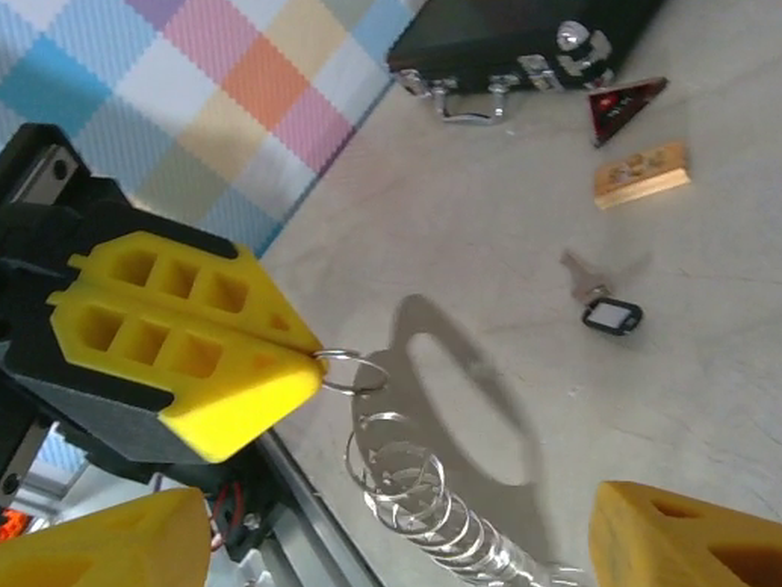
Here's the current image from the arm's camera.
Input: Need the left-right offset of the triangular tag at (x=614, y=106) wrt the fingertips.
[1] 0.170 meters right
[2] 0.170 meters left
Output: [1] 0.170 meters right
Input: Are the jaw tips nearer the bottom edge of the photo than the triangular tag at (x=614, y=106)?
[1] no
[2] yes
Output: [2] yes
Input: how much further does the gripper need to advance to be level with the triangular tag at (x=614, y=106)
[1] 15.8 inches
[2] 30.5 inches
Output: [1] 15.8 inches
